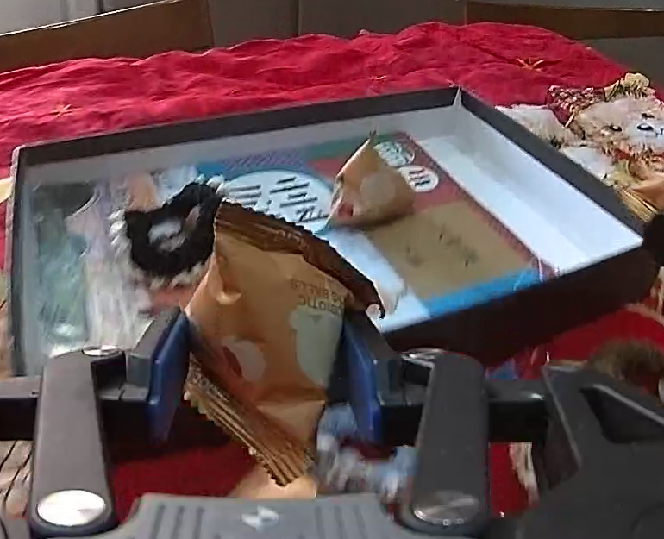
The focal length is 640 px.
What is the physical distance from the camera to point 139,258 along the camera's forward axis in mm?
306

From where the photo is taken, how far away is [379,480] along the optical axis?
213mm

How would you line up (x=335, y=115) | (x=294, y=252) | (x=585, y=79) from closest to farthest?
(x=294, y=252)
(x=335, y=115)
(x=585, y=79)

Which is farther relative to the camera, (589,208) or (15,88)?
(15,88)

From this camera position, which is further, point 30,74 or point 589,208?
point 30,74

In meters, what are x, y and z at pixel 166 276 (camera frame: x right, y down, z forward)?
(-0.083, 0.004, 0.317)

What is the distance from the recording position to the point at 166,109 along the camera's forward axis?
1.555 ft

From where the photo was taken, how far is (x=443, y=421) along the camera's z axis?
8.7 cm

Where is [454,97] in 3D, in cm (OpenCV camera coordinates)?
(9.3, -12.6, 46.1)

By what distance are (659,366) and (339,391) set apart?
194mm

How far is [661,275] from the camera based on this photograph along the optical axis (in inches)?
13.70

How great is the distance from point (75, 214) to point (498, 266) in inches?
9.54

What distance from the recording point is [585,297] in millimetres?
296

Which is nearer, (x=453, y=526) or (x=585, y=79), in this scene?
(x=453, y=526)

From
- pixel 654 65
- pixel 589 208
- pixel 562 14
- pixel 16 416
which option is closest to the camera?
pixel 16 416

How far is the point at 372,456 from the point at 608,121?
0.410 m

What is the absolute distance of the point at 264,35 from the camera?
4.674 ft

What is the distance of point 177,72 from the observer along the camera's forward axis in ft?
1.809

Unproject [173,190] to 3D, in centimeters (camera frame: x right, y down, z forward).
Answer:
(-9.6, -4.8, 38.1)

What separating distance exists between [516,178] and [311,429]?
31.8 cm

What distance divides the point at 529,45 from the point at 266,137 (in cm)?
38.8

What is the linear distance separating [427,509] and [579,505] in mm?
17

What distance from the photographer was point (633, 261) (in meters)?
0.300
